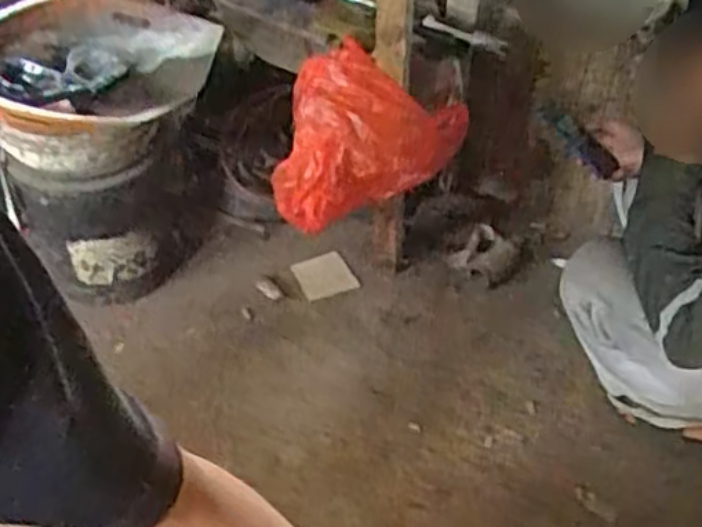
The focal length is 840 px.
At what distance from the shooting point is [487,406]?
65.43 inches

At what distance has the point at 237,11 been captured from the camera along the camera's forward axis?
1.676m

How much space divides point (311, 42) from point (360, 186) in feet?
1.005

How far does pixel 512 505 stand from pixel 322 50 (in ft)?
3.000

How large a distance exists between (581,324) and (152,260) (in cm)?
88.0

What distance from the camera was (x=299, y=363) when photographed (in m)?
1.619

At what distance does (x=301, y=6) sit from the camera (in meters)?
1.687

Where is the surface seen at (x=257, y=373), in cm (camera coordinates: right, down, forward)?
(-17.6, 20.6, 157.2)

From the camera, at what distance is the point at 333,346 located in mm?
1696

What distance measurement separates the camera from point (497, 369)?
1723 millimetres

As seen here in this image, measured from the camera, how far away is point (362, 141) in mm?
1513

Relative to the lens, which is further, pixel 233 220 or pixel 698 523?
pixel 233 220

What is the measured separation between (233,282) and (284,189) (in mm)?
313

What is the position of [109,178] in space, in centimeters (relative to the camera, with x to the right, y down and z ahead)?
(-45.7, -16.0, 158.5)

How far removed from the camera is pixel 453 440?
158.6 cm

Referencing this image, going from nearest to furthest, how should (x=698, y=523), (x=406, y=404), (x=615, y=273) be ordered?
(x=615, y=273)
(x=698, y=523)
(x=406, y=404)

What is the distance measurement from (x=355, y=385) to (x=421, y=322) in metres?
0.276

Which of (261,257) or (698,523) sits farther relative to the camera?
(261,257)

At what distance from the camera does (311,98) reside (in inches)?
60.89

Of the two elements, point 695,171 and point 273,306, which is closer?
point 695,171

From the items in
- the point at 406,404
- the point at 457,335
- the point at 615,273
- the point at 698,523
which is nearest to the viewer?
the point at 615,273

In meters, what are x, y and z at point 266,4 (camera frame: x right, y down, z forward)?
(-0.171, -0.524, 1.697)

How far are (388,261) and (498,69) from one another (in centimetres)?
48.3
